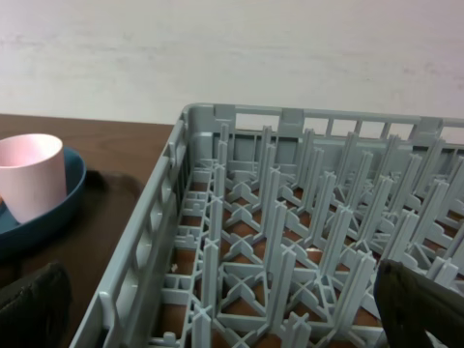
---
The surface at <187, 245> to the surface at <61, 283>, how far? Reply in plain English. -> A string stretched from the surface at <187, 245> to the surface at <61, 283> would measure 23.8 centimetres.
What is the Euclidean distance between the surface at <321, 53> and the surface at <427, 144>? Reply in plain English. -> The real-world distance between the surface at <321, 53> and the surface at <427, 144> is approximately 22.4 centimetres.
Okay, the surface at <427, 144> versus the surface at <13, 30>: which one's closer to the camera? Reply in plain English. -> Between the surface at <427, 144> and the surface at <13, 30>, the one that comes first in depth is the surface at <427, 144>.
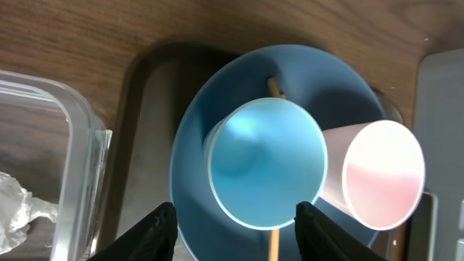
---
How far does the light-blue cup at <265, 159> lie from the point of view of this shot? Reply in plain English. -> The camera is separated from the light-blue cup at <265, 159> by 20.9 centimetres.
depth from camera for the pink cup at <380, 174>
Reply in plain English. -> Looking through the camera, the pink cup at <380, 174> is about 18.1 centimetres away.
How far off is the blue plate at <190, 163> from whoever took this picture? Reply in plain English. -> The range from the camera to the blue plate at <190, 163> is 19.2 centimetres.
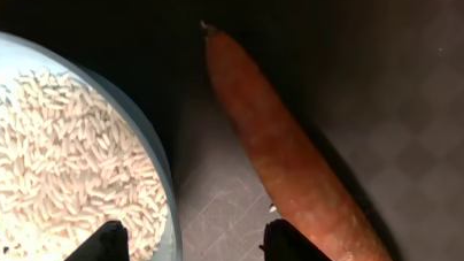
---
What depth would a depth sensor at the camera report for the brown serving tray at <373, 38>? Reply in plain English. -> From the viewpoint of this photo, the brown serving tray at <373, 38> is 13.2 centimetres away.
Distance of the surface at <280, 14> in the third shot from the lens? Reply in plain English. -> The z-distance from the camera to the surface at <280, 14> in the third shot is 13.1 centimetres.
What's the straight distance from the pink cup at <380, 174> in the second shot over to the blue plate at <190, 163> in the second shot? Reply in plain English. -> The vector from the pink cup at <380, 174> in the second shot to the blue plate at <190, 163> in the second shot has a length of 14.9 centimetres.
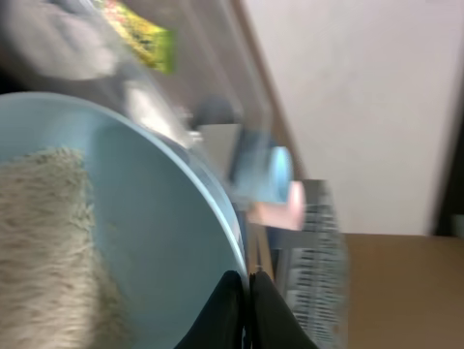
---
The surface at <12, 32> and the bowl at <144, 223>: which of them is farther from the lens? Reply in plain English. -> Seen from the camera, of the surface at <12, 32> and the bowl at <144, 223> the further one is the surface at <12, 32>.
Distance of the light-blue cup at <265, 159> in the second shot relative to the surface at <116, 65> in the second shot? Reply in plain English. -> The distance separating the surface at <116, 65> in the second shot and the light-blue cup at <265, 159> in the second shot is roughly 14.8 centimetres.
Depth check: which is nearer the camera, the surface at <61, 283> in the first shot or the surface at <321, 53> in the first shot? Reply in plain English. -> In the comparison between the surface at <61, 283> in the first shot and the surface at <321, 53> in the first shot, the closer to the camera is the surface at <61, 283> in the first shot.
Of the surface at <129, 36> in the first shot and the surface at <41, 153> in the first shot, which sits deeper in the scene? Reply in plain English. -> Of the surface at <129, 36> in the first shot and the surface at <41, 153> in the first shot, the one farther from the camera is the surface at <129, 36> in the first shot.
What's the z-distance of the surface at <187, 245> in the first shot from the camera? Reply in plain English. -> In camera coordinates, the surface at <187, 245> in the first shot has a depth of 32.3 centimetres.
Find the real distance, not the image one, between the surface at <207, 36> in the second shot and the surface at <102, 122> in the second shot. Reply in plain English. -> The Euclidean distance from the surface at <207, 36> in the second shot to the surface at <102, 122> in the second shot measures 11.7 centimetres.
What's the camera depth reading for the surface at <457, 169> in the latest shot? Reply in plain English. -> The image puts the surface at <457, 169> in the latest shot at a depth of 84.4 centimetres.
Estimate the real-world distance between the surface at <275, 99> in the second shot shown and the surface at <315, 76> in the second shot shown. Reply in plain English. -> The straight-line distance between the surface at <275, 99> in the second shot shown and the surface at <315, 76> in the second shot shown is 9.5 centimetres.
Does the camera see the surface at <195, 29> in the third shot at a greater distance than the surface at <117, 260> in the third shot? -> yes
